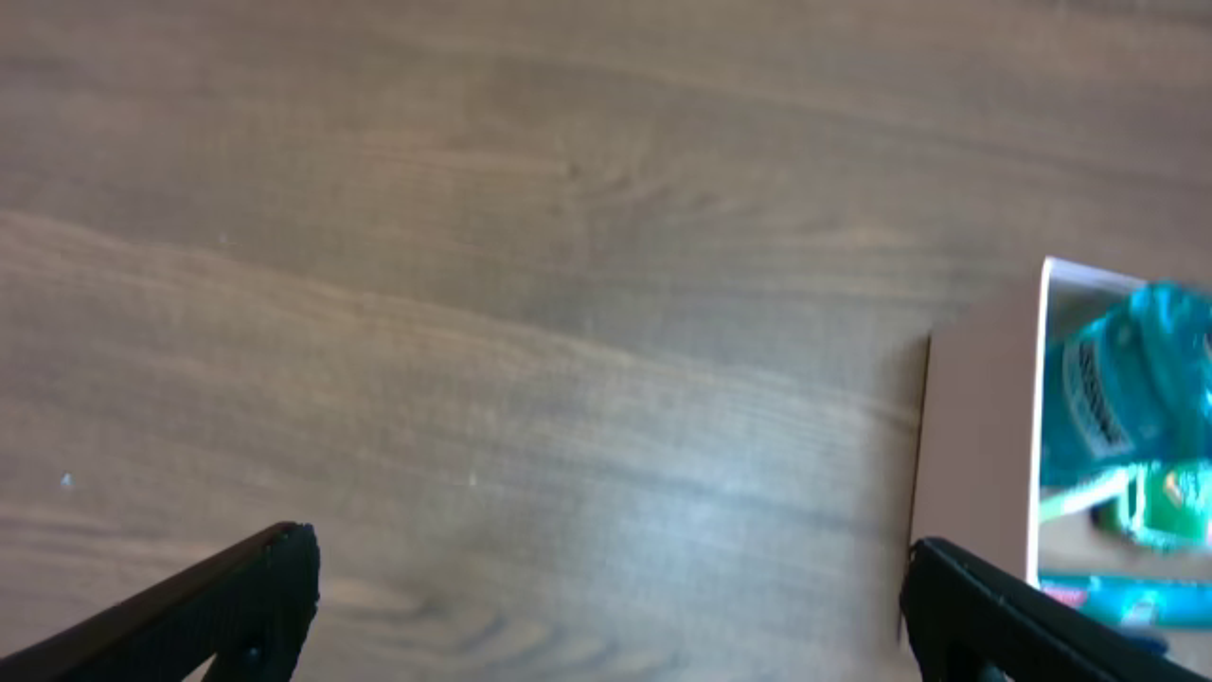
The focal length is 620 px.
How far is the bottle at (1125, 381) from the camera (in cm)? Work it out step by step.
Real span ≈ 7.4 cm
Endpoints: (1125, 300), (1125, 465)
Span in pixels = 465 - 300 = 165 px
Distance = focal length × real span / span in pixels = 620 × 7.4 / 165 = 27.8 cm
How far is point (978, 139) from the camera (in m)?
0.44
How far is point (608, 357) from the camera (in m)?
0.37
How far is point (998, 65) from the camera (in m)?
0.47
